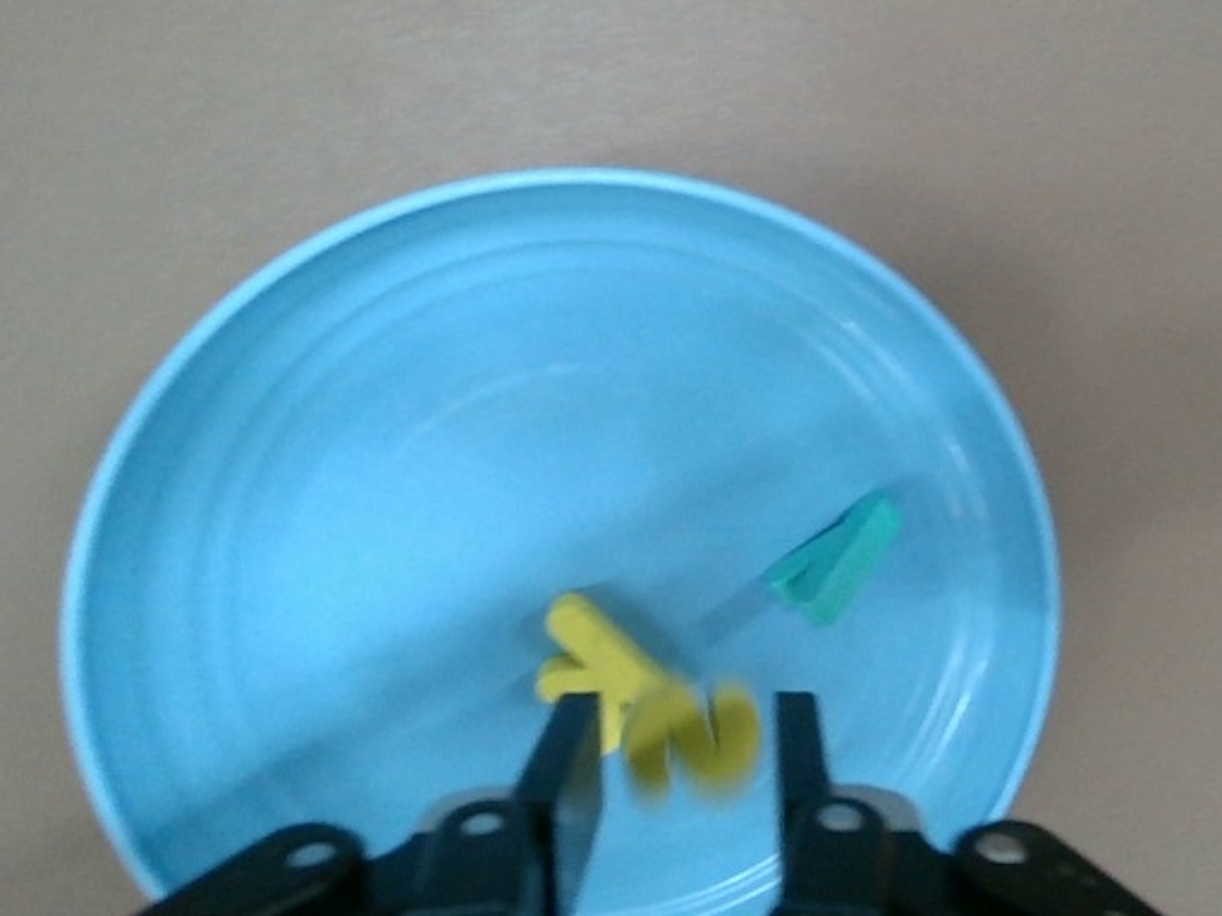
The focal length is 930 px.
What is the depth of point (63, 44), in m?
0.175
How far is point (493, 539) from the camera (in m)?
0.198
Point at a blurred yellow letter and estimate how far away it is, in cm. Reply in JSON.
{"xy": [689, 730], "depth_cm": 15.3}
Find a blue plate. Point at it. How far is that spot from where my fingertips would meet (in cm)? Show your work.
Where the fingertips would meet: at (685, 745), depth ≈ 16.4 cm
Blue plate: at (328, 505), depth ≈ 19.1 cm
Ahead = object depth - fingertip depth = 19.1 - 16.4 = 2.7 cm
Right of the fingertips ≈ -7.6 cm
Down from the fingertips ≈ -3.9 cm
Straight-line distance = √(ahead² + right² + down²) = √(2.7² + (-7.6)² + (-3.9)²) = 9.0 cm
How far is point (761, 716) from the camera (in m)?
0.214
